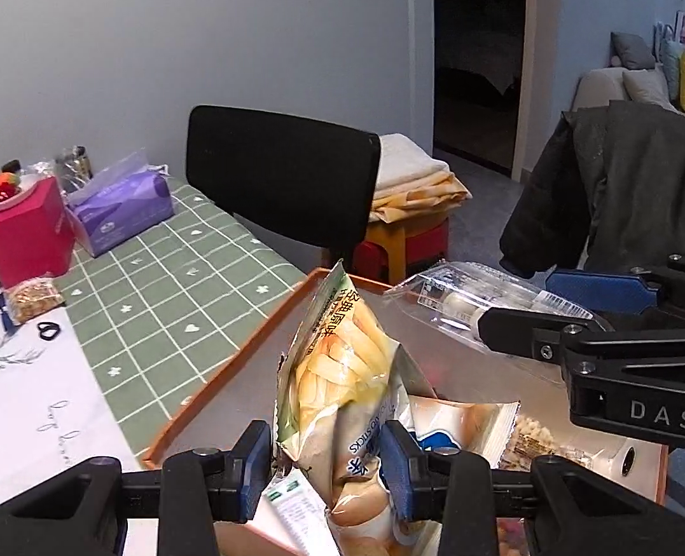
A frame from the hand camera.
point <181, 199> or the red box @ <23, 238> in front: The red box @ <23, 238>
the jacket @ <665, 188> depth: 52.3 centimetres
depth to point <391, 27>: 117.6 centimetres
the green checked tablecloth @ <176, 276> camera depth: 58.5 centimetres
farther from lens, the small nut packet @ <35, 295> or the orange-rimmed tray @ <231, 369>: The small nut packet
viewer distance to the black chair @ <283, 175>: 70.3 centimetres
